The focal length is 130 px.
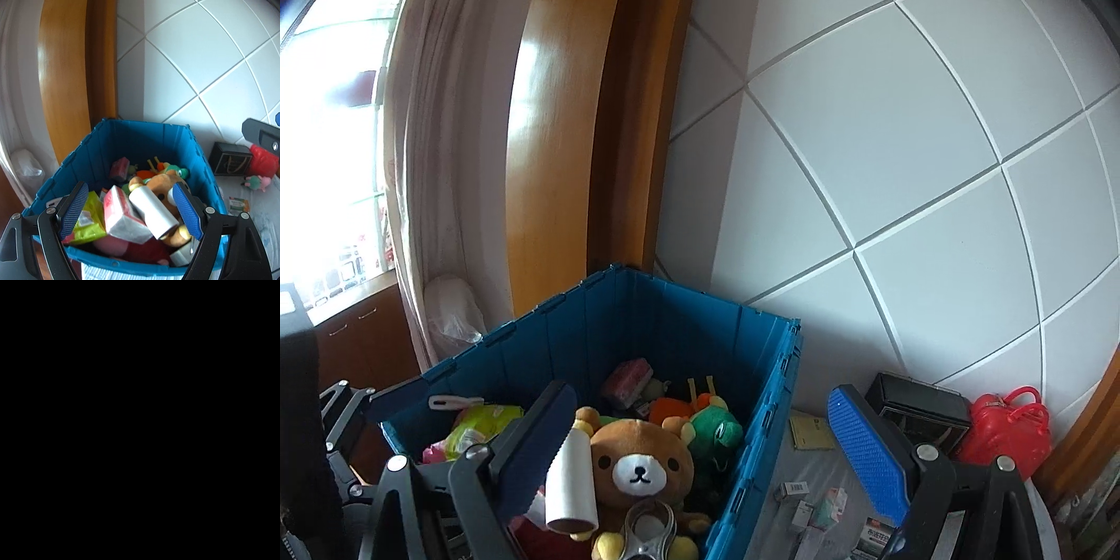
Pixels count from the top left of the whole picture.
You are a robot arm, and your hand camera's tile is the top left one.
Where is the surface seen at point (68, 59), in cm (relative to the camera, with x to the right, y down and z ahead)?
(-31.6, -37.4, 46.2)

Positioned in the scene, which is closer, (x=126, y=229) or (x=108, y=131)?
(x=126, y=229)

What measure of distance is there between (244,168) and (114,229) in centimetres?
88.5

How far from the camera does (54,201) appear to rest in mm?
235

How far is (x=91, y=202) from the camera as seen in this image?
0.822ft

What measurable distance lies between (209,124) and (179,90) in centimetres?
26.6

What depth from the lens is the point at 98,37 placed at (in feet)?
1.471

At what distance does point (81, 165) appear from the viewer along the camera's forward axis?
0.380 metres

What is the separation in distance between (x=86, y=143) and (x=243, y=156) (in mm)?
846

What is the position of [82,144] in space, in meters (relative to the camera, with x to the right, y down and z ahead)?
(-0.183, 0.013, 0.394)

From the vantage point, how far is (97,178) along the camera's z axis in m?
0.489

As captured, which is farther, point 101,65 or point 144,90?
point 144,90

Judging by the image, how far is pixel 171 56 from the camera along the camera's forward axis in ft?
1.850

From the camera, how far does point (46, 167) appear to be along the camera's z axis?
102.9 cm

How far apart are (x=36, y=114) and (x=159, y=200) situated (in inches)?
42.02

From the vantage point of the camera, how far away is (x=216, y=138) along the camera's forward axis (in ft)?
2.424

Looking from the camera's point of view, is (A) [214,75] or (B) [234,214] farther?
(A) [214,75]

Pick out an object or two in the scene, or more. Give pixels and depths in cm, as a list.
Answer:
- crate (143, 137): 64.2 cm
